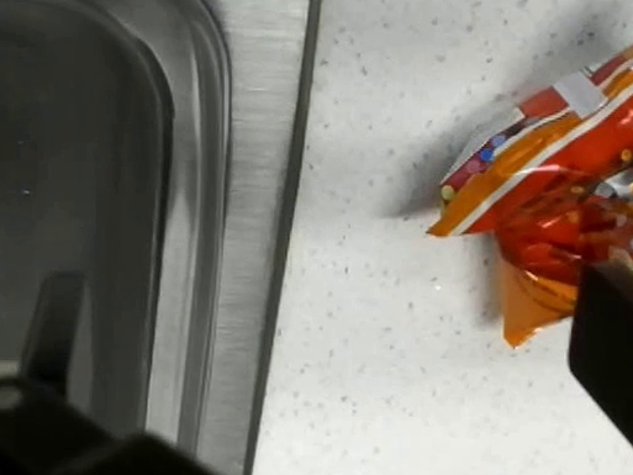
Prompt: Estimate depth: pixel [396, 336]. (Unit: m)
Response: 0.407m

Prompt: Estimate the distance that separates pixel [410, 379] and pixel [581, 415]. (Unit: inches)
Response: 3.8in

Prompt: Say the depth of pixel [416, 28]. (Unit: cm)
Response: 33.5cm

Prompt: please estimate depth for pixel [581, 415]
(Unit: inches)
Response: 18.2in

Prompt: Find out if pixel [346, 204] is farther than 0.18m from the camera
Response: Yes

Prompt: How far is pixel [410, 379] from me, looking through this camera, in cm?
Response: 42.2cm

